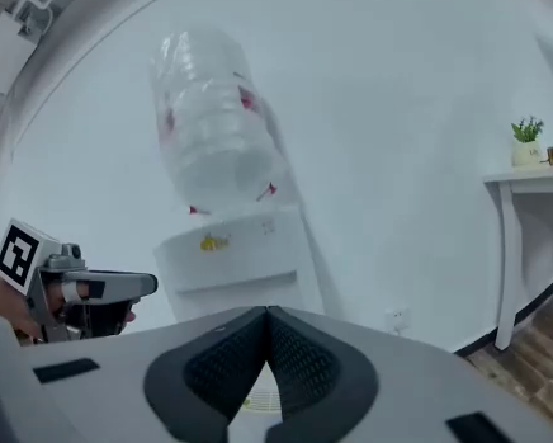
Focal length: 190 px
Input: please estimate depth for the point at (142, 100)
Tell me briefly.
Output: Measured from the camera, the point at (142, 100) is 62.5 cm away.
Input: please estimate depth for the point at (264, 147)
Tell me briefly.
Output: Measured from the camera, the point at (264, 147) is 40.9 cm away.
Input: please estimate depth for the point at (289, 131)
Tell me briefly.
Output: Measured from the camera, the point at (289, 131) is 56.3 cm away.
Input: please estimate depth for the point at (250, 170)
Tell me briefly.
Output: Measured from the camera, the point at (250, 170) is 38.9 cm away.
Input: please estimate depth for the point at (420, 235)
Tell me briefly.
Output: Measured from the camera, the point at (420, 235) is 53.8 cm away.
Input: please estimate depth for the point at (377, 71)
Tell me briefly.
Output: Measured from the camera, the point at (377, 71) is 50.2 cm away.
